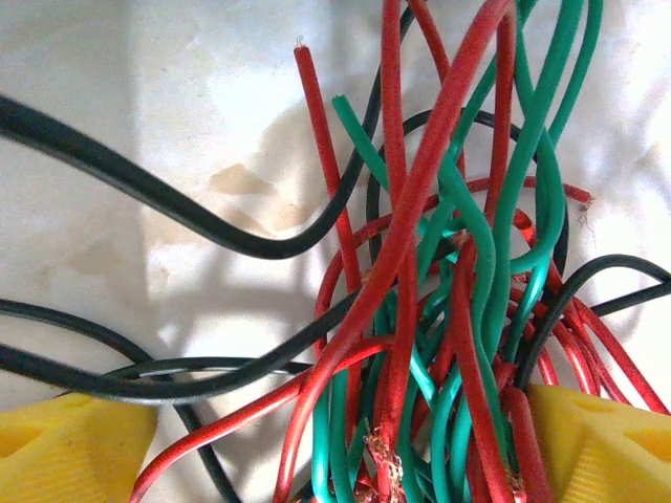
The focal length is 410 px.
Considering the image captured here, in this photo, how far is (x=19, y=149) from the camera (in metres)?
0.091

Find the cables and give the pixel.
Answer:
[419,272]

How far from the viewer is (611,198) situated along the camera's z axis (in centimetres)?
12.3

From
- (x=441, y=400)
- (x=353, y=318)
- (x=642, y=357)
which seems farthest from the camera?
(x=642, y=357)

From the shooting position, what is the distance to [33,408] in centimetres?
7.7

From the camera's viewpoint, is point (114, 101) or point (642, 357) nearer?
point (114, 101)

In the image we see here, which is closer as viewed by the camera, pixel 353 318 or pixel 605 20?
pixel 353 318

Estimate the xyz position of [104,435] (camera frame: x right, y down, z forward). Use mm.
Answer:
(-43, 35, 78)

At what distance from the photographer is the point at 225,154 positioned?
0.329 ft

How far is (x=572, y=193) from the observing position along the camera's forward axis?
117 millimetres

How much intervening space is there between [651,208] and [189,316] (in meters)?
0.139

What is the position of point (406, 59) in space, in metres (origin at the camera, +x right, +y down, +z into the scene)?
(0.021, -0.053, 0.111)

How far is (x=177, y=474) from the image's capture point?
95 millimetres

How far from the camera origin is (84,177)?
0.094 metres

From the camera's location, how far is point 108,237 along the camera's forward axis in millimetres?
94

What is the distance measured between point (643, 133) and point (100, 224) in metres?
0.156

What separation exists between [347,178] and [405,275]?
0.116 feet
